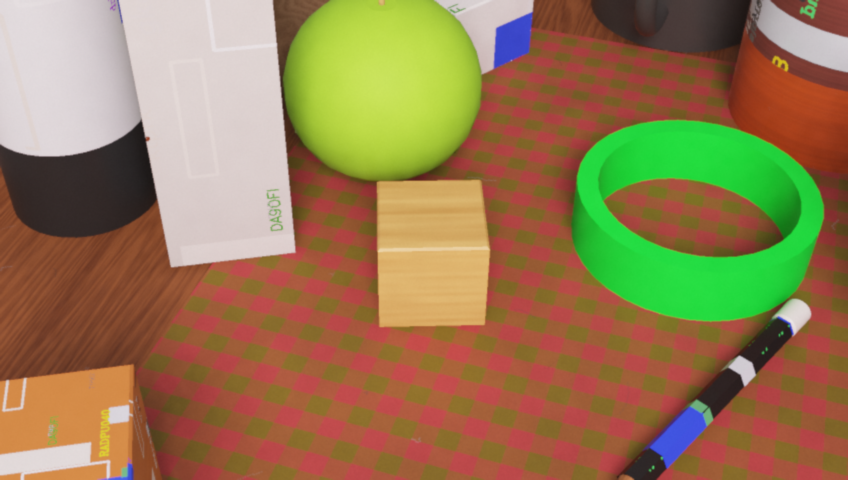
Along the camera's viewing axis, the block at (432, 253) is 0.364 m out.
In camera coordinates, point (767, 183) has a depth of 0.432 m.
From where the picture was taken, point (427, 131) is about 0.410 m away.
